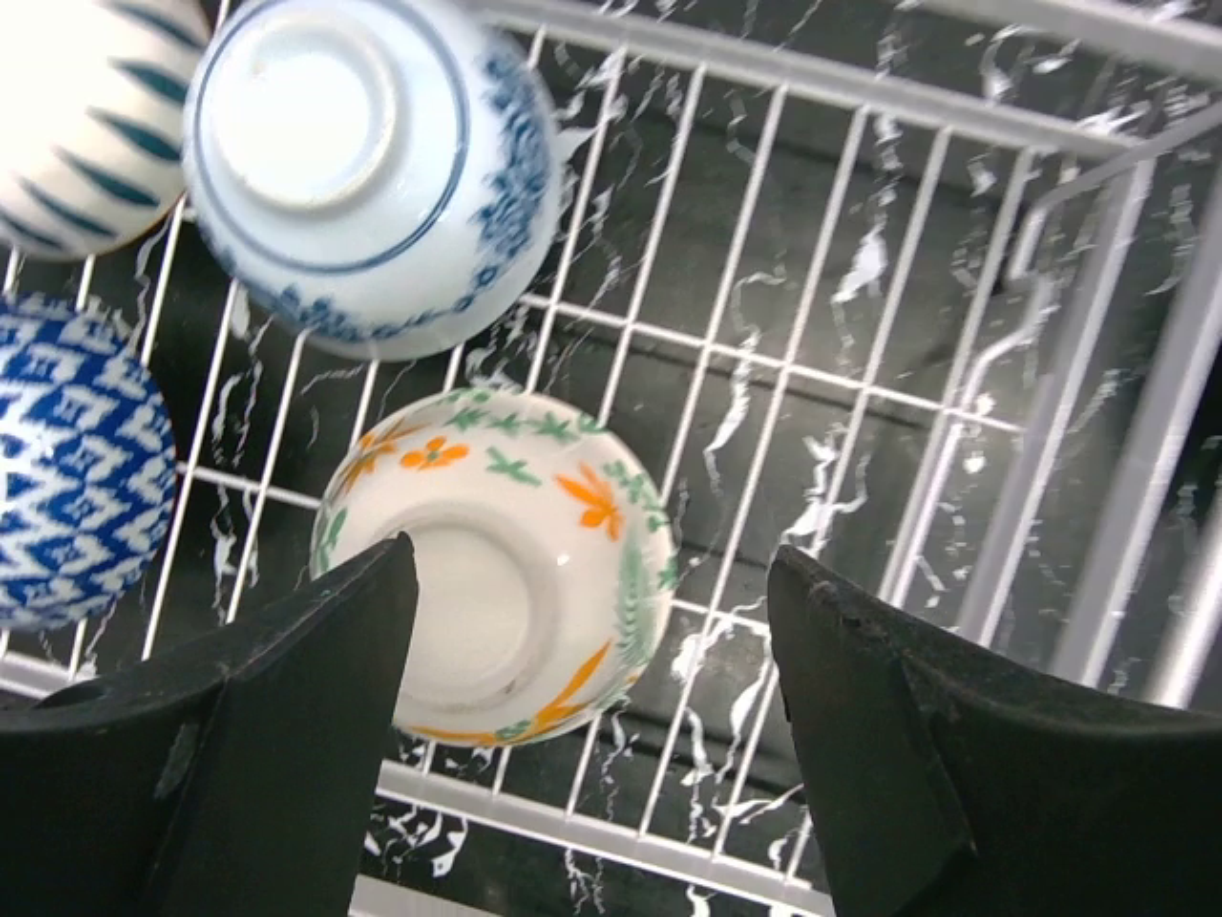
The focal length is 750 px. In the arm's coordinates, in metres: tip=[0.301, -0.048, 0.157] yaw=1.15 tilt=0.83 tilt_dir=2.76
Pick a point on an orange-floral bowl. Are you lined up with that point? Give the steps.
Orange-floral bowl: at (501, 574)
Spot straight below the gripper: (598, 530)
Error right in the image ≈ -0.024 m
Error up in the image ≈ -0.011 m
Image right, in the arm's axes = (cos(yaw), sin(yaw)) = (cos(1.15), sin(1.15)) = (0.408, 0.913)
Image up, in the arm's axes = (-sin(yaw), cos(yaw)) = (-0.913, 0.408)
Move = error right × image right + error up × image up = -0.024 × (0.408, 0.913) + (-0.011) × (-0.913, 0.408) = (0.000, -0.026) m
Target = tip + move = (0.301, -0.048) + (0.000, -0.026) = (0.301, -0.074) m
Distance to move = √(0.000² + (-0.026)²) = 0.026 m
Lined up (within 0.02 m)? 0.026 ≥ 0.02, so no
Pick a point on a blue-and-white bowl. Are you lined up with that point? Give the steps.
Blue-and-white bowl: at (363, 172)
Spot straight below the gripper: (598, 530)
Error right in the image ≈ -0.059 m
Error up in the image ≈ 0.090 m
Image right, in the arm's axes = (cos(yaw), sin(yaw)) = (cos(1.15), sin(1.15)) = (0.408, 0.913)
Image up, in the arm's axes = (-sin(yaw), cos(yaw)) = (-0.913, 0.408)
Move = error right × image right + error up × image up = -0.059 × (0.408, 0.913) + 0.090 × (-0.913, 0.408) = (-0.106, -0.017) m
Target = tip + move = (0.301, -0.048) + (-0.106, -0.017) = (0.195, -0.065) m
Distance to move = √((-0.106)² + (-0.017)²) = 0.107 m
Lined up (within 0.02 m)? 0.107 ≥ 0.02, so no
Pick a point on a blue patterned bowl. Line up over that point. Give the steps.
Blue patterned bowl: at (77, 459)
Spot straight below the gripper: (598, 530)
Error right in the image ≈ -0.159 m
Error up in the image ≈ 0.017 m
Image right, in the arm's axes = (cos(yaw), sin(yaw)) = (cos(1.15), sin(1.15)) = (0.408, 0.913)
Image up, in the arm's axes = (-sin(yaw), cos(yaw)) = (-0.913, 0.408)
Move = error right × image right + error up × image up = -0.159 × (0.408, 0.913) + 0.017 × (-0.913, 0.408) = (-0.080, -0.138) m
Target = tip + move = (0.301, -0.048) + (-0.080, -0.138) = (0.221, -0.186) m
Distance to move = √((-0.080)² + (-0.138)²) = 0.160 m
Lined up already (within 0.02 m)? 0.160 ≥ 0.02, so no
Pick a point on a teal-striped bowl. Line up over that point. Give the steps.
Teal-striped bowl: at (77, 86)
Spot straight below the gripper: (598, 530)
Error right in the image ≈ -0.145 m
Error up in the image ≈ 0.120 m
Image right, in the arm's axes = (cos(yaw), sin(yaw)) = (cos(1.15), sin(1.15)) = (0.408, 0.913)
Image up, in the arm's axes = (-sin(yaw), cos(yaw)) = (-0.913, 0.408)
Move = error right × image right + error up × image up = -0.145 × (0.408, 0.913) + 0.120 × (-0.913, 0.408) = (-0.169, -0.083) m
Target = tip + move = (0.301, -0.048) + (-0.169, -0.083) = (0.132, -0.131) m
Distance to move = √((-0.169)² + (-0.083)²) = 0.188 m
Lined up already (within 0.02 m)? 0.188 ≥ 0.02, so no
